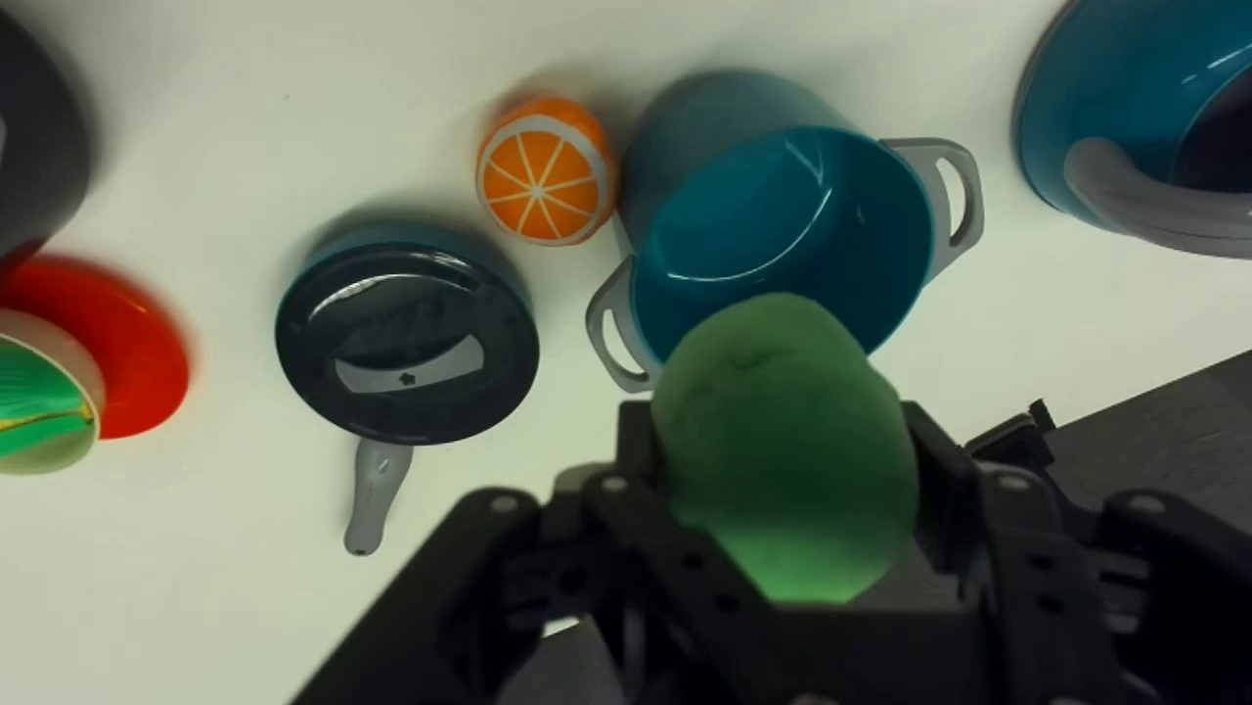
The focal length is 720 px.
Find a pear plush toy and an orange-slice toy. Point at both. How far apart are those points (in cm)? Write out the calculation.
Pear plush toy: pixel (782, 440), depth ≈ 14.1 cm
Orange-slice toy: pixel (543, 176), depth ≈ 26.0 cm
Difference across the image ≈ 10.2 cm
Depth difference = 26.0 - 14.1 = 11.9 cm
Straight-line distance = √(difference across the image² + depth difference²) = √(10.2² + 11.9²) = 15.7 cm
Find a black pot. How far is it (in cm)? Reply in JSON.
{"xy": [35, 165], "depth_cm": 22.7}
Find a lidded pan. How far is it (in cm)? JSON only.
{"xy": [410, 334], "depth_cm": 30.6}
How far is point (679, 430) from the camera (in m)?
0.15
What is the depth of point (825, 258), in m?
0.33
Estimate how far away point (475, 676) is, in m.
0.10
